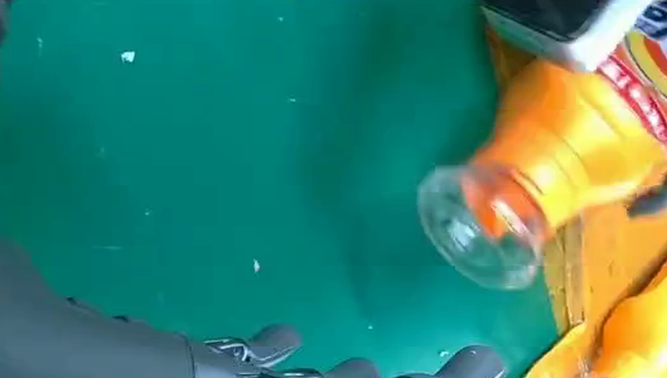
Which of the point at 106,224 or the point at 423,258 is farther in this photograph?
the point at 423,258

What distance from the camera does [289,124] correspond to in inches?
9.24

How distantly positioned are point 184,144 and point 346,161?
0.251ft

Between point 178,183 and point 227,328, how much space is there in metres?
0.070

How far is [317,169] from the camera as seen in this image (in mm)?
248

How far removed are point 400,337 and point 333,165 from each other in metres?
0.116

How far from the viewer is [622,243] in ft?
1.362

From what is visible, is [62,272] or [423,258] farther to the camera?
[423,258]

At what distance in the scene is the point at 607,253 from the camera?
40.6 cm

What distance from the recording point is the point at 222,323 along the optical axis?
23.8 cm

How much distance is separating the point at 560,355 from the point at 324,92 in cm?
29.4

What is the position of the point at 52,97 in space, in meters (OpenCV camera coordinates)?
(-0.091, -0.029, 0.184)

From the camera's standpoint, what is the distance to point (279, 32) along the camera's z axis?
223 millimetres

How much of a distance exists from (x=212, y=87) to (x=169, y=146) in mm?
28

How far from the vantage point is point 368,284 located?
0.281 meters

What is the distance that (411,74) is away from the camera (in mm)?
266

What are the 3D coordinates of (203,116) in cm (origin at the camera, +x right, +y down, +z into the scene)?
(-4.9, -2.7, 21.4)

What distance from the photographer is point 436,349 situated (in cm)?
32.7

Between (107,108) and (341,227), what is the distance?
0.116 metres

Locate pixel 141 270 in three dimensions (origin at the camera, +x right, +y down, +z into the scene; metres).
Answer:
(-0.074, 0.032, 0.213)
